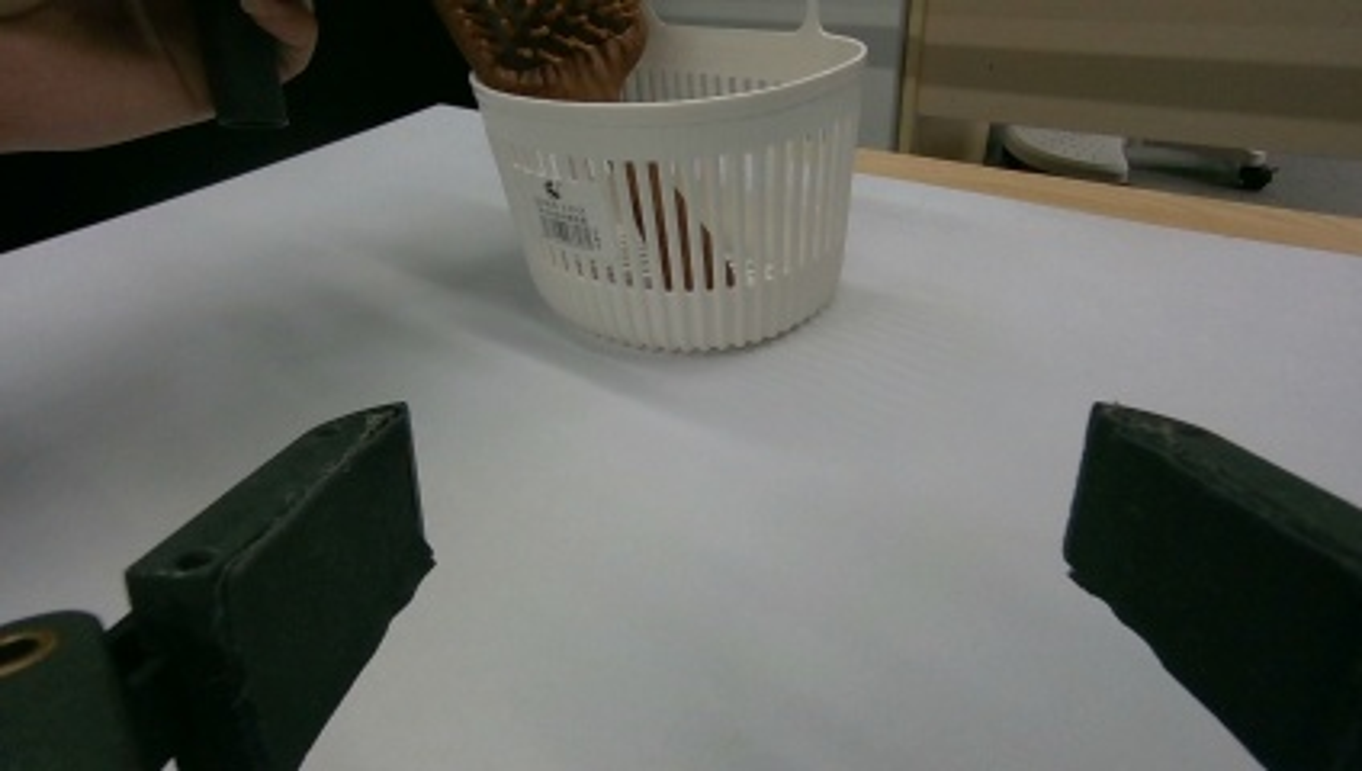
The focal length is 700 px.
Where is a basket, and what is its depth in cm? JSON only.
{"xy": [679, 187], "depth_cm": 24.0}
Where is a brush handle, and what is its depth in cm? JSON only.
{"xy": [239, 43], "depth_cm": 25.3}
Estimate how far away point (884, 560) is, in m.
0.196
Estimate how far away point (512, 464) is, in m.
0.243
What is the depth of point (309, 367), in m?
0.304
